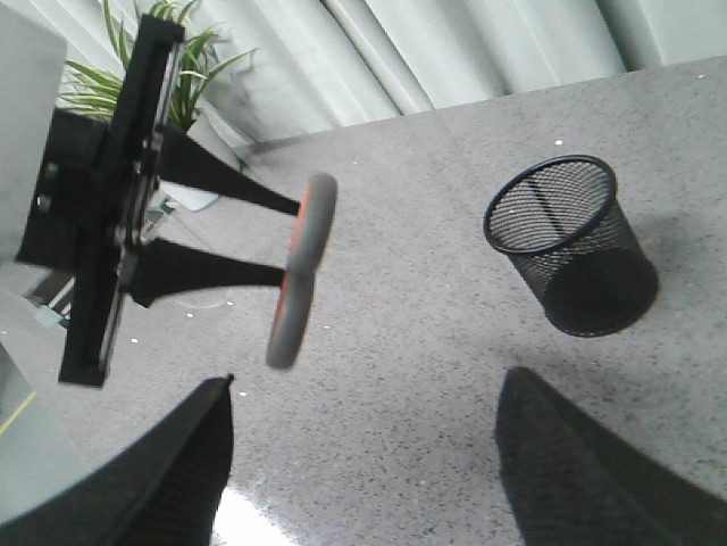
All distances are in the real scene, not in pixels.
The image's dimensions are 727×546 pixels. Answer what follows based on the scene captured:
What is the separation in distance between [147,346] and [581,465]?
0.831m

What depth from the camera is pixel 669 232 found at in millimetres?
413

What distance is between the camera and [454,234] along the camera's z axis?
568 mm

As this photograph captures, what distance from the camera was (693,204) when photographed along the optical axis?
0.418 m

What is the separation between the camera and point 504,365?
418mm

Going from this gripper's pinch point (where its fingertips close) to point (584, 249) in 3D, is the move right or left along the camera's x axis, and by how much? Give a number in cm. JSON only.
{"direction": "right", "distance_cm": 13.2}

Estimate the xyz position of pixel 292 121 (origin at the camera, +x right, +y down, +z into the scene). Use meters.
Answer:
(-0.142, -0.263, 1.050)

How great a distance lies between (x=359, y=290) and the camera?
59.9 centimetres

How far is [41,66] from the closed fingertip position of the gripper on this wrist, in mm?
133

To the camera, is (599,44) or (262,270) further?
(599,44)

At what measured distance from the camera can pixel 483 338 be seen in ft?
1.474

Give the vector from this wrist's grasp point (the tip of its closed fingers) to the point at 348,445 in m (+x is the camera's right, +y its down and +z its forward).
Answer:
(-0.017, 0.119, 0.339)

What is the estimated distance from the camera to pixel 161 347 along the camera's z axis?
2.594 ft

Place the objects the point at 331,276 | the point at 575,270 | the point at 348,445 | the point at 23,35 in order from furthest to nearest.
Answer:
the point at 331,276, the point at 348,445, the point at 575,270, the point at 23,35

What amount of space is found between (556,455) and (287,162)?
0.961 m

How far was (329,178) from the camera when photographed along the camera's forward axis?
0.226m

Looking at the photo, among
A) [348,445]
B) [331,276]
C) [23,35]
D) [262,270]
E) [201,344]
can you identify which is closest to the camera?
[23,35]

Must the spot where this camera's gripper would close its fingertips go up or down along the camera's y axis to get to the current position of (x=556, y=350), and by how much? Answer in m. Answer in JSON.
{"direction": "down", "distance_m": 0.033}

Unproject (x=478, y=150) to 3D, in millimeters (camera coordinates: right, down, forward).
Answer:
(129, -128, 647)

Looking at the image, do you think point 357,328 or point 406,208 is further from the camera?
point 406,208

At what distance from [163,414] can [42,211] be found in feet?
1.672

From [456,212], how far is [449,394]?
22.6 centimetres

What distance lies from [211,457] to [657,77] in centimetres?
58.2

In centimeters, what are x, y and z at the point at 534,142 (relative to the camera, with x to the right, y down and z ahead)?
(17.7, -12.5, 59.3)

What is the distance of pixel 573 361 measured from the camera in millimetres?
387

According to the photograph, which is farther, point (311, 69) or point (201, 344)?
point (311, 69)

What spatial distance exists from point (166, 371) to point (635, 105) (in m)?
0.630
